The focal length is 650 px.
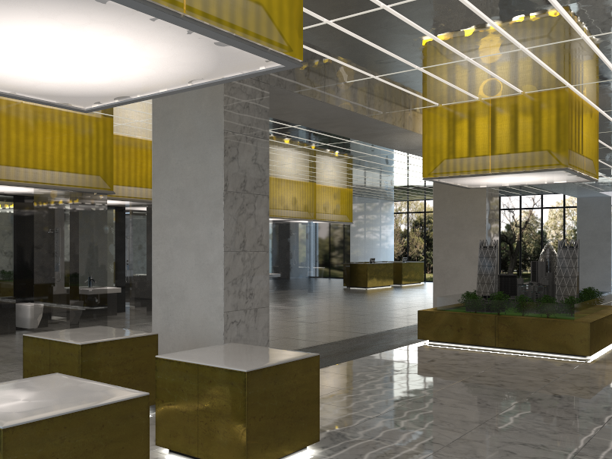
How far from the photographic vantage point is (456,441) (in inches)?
347

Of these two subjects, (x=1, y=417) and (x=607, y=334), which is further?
(x=607, y=334)

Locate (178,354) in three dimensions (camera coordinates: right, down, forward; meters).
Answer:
(-1.47, 1.48, 7.52)

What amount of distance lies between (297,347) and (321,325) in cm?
483

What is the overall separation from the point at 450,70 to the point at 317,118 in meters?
2.93

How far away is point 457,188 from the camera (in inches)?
913

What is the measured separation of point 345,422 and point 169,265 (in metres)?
4.02

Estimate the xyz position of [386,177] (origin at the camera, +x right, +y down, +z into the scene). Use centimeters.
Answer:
(376, -253, 3433)

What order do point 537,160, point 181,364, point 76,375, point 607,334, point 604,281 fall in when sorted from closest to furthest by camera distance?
point 181,364
point 76,375
point 537,160
point 607,334
point 604,281

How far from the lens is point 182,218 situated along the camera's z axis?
11.2m

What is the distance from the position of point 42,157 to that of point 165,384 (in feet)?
31.0

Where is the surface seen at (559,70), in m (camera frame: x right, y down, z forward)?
(4.76, -3.08, 14.51)

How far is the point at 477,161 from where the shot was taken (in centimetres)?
1688

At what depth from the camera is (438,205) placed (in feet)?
76.9

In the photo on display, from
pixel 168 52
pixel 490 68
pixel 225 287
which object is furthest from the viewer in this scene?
pixel 490 68

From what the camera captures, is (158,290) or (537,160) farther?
(537,160)

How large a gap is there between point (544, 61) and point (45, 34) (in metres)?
10.9

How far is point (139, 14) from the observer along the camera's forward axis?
470 cm

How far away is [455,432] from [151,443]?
407 centimetres

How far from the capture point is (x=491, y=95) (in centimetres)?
1649

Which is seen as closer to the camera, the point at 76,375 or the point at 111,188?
the point at 76,375

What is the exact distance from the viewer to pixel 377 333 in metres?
19.5

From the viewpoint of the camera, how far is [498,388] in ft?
40.8
